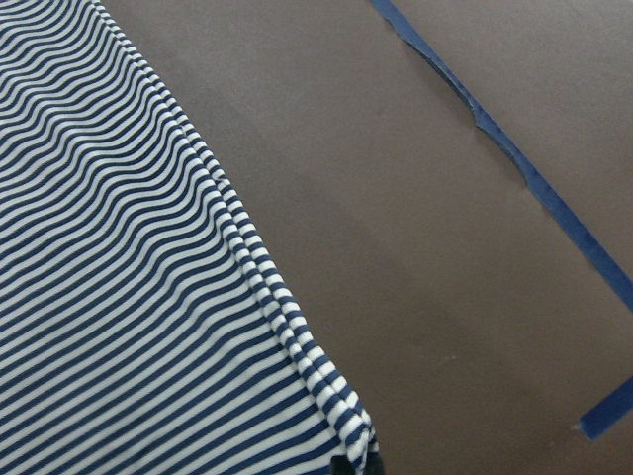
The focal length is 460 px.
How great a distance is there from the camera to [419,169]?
0.238m

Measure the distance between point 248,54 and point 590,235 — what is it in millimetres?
205

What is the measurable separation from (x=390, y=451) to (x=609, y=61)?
0.787 ft

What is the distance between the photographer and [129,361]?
19.0 cm

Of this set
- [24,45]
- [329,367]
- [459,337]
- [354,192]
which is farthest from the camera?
[24,45]

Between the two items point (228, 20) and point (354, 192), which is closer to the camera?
point (354, 192)

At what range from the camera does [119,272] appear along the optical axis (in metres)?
0.207

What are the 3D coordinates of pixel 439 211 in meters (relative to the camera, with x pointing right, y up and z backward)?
(0.062, 0.013, -0.232)

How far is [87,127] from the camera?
0.236m

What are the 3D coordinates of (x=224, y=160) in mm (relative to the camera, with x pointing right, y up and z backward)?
(-49, 40, -241)

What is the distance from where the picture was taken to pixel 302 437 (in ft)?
0.544

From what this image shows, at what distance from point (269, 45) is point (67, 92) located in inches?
4.44

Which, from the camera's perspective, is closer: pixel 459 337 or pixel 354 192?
pixel 459 337

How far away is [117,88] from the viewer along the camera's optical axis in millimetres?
242

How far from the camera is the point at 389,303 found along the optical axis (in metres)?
0.219

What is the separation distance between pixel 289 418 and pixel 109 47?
214mm

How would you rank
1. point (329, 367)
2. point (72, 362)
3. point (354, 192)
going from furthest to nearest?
1. point (354, 192)
2. point (72, 362)
3. point (329, 367)

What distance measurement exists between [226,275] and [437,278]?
10.1 cm

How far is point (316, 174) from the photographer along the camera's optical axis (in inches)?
9.39

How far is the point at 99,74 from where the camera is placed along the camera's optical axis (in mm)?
247

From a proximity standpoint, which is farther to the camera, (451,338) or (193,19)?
(193,19)

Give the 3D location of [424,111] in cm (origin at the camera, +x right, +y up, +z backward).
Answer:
(5.8, 6.8, -24.8)

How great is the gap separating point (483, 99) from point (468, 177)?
48 mm
